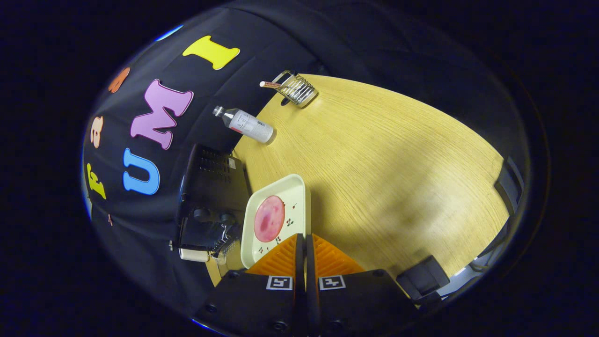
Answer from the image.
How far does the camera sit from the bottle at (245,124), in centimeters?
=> 36.4 cm
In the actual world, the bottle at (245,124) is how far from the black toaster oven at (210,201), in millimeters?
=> 237 mm
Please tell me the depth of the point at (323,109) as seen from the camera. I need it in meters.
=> 0.338 m
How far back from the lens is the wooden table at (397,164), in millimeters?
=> 189 mm
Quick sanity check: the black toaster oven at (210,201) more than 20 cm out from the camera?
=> yes
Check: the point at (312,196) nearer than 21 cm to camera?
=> no
